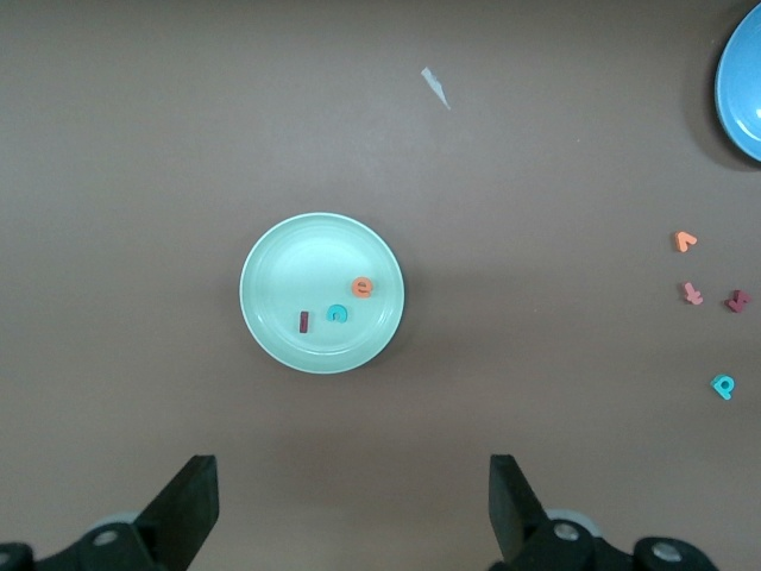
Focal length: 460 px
Looking at the picture, what's the actual width of the plate @ (302, 268), in centimetres?
Answer:
~19.8 centimeters
How much distance separates the camera from the plate @ (302, 268), in centimetres?
Answer:
~57.1 centimeters
